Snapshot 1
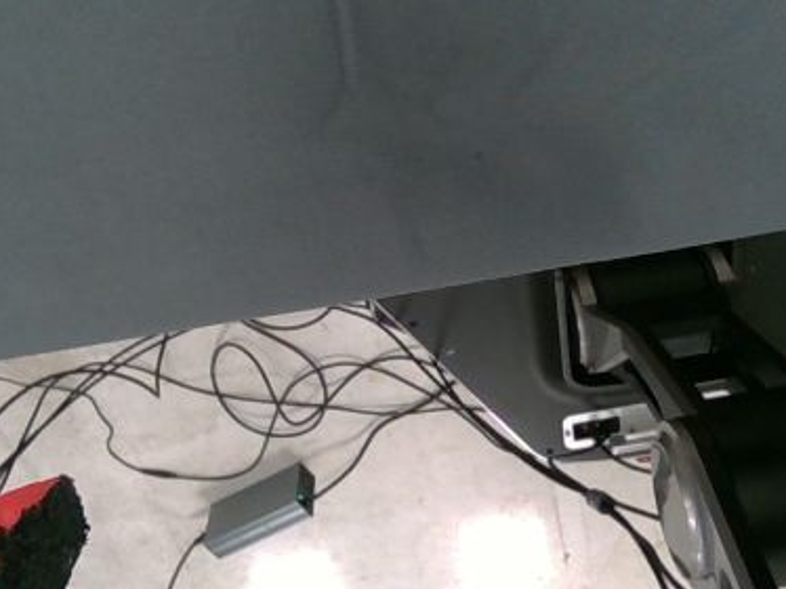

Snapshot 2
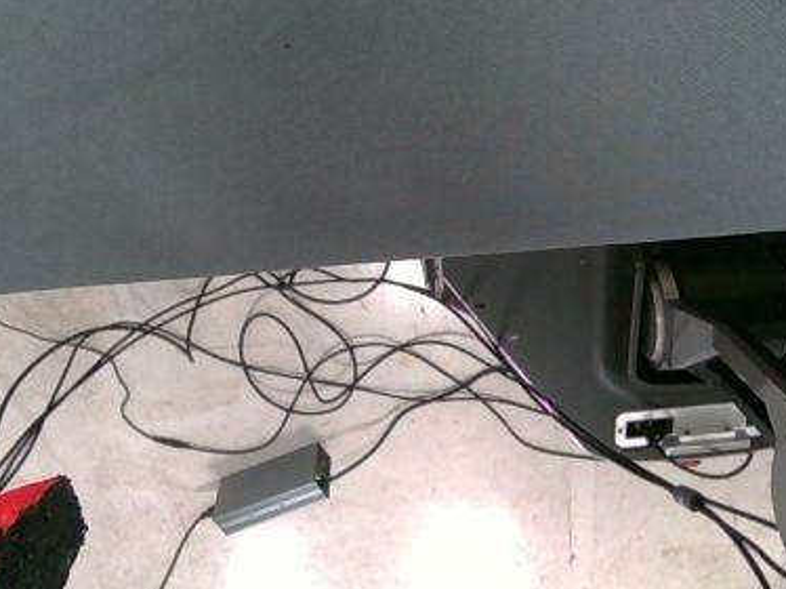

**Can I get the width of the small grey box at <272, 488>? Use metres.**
To fit around the small grey box at <272, 488>, the fingers should spread 0.1 m.

